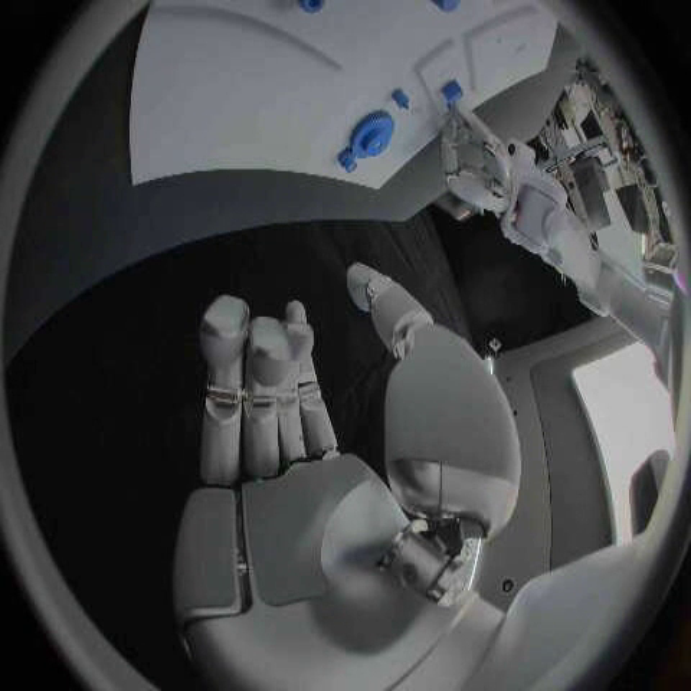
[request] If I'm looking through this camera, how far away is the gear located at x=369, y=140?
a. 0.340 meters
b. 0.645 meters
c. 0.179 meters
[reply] c
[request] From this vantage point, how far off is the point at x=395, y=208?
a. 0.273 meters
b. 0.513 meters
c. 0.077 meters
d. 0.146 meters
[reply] b
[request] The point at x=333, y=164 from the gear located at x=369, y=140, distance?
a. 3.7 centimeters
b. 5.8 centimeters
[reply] b
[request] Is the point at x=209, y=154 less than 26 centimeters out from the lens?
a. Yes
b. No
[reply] a
